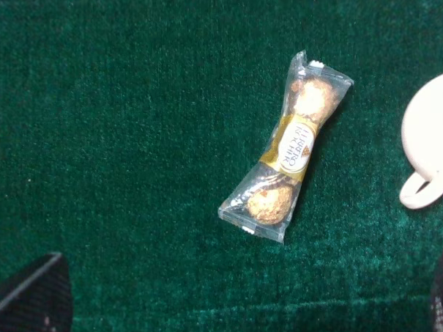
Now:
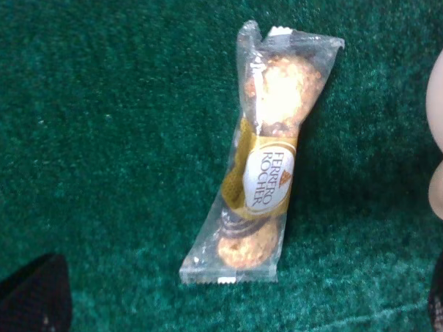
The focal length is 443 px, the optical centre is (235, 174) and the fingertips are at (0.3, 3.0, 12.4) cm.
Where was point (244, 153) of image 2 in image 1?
[284, 126]
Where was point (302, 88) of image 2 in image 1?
[326, 96]
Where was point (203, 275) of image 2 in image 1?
[233, 218]
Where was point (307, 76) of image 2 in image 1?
[329, 92]
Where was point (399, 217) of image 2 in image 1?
[378, 219]
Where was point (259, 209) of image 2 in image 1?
[286, 167]
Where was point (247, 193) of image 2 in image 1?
[281, 151]
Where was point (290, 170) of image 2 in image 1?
[309, 148]
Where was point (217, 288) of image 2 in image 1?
[234, 249]
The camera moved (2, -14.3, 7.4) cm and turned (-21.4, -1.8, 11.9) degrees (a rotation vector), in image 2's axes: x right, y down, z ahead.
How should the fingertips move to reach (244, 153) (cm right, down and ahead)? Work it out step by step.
Match in image 1: (284, 126)
Lens distortion: small
With the camera's turn undone = (284, 126) rotated by (21.4, 1.8, -11.9) degrees = (274, -69)
Shift in y = -69 - 153 = -222 px
Pixels from centre = -69 - 174 = -243 px
Depth = (focal length · move down - pixels from centre · move ahead) / shift = (443 · (-14.3) - (-243) · 7.4) / (-222) = (-6334.9 - (-1798.2)) / (-222) = -4536.7 / (-222) = 20.4 cm
Right of the camera = (x - centre x) · depth / focal length = (244 - 235) · 20.4 / 443 = 0.4 cm
Down from the camera = (y - centre y) · depth / focal length = (153 - 174) · 20.4 / 443 = -1.0 cm
Offset = (right, down, depth) - fingertips = (0.4, -1.0, 20.4) - (0.3, 3.0, 12.4) = (0.1, -4.0, 8.0) cm
Between the fingers? no
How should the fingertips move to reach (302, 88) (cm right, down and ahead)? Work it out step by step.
Match in image 1: (326, 96)
Lens distortion: small
With the camera's turn undone = (326, 96) rotated by (21.4, 1.8, -11.9) degrees = (316, -120)
Shift in y = -120 - 88 = -208 px
Pixels from centre = -120 - 174 = -294 px
Depth = (focal length · move down - pixels from centre · move ahead) / shift = (443 · (-14.3) - (-294) · 7.4) / (-208) = (-6334.9 - (-2175.6)) / (-208) = -4159.3 / (-208) = 20.0 cm
Right of the camera = (x - centre x) · depth / focal length = (302 - 235) · 20.0 / 443 = 3.0 cm
Down from the camera = (y - centre y) · depth / focal length = (88 - 174) · 20.0 / 443 = -3.9 cm
Offset = (right, down, depth) - fingertips = (3.0, -3.9, 20.0) - (0.3, 3.0, 12.4) = (2.7, -6.9, 7.6) cm
Between the fingers? no
